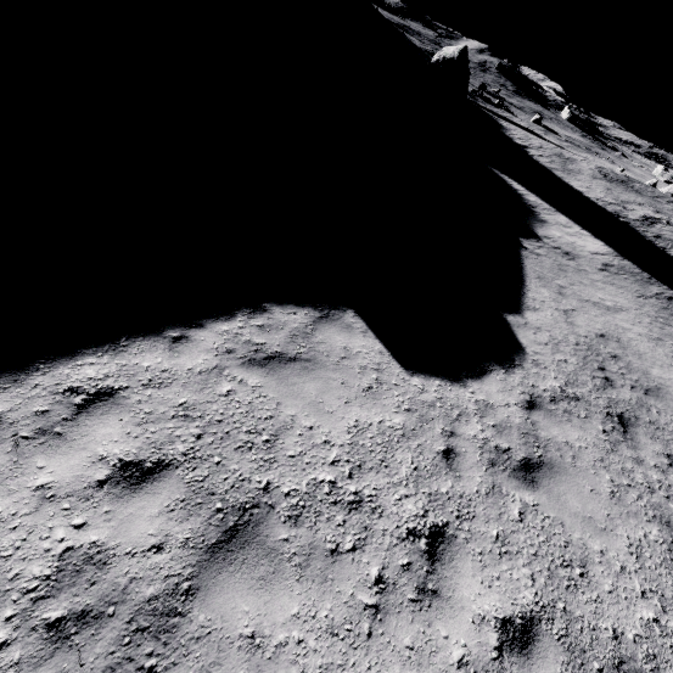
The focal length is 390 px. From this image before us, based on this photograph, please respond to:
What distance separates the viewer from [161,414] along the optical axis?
4505 millimetres

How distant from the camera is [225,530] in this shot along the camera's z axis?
3.83m

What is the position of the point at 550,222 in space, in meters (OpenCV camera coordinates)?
(9.81, -5.26, 17.78)

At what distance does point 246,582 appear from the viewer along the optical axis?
141 inches

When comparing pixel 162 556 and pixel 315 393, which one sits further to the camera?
pixel 315 393

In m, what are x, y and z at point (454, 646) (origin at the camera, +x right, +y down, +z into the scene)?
(1.09, 2.88, 3.77)

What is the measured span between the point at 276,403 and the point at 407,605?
261 centimetres

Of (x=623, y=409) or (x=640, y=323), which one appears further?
(x=640, y=323)

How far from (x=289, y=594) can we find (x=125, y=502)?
174 centimetres

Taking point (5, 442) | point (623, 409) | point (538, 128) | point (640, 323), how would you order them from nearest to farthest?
point (5, 442) → point (623, 409) → point (640, 323) → point (538, 128)

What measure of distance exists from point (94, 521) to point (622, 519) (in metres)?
6.82

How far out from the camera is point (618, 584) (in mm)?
4967

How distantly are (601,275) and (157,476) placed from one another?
16.6 meters

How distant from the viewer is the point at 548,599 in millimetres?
4479

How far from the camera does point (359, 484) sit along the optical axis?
4720 millimetres

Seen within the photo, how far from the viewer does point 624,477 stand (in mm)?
6640

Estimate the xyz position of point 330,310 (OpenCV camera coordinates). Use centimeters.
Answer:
(-12, -49, 730)

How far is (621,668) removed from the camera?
4.19 metres

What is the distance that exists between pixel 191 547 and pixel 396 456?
105 inches

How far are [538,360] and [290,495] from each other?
6636mm

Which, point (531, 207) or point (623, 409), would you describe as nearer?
point (623, 409)

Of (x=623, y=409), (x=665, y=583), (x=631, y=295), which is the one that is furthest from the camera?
(x=631, y=295)

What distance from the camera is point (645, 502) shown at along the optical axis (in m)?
6.35
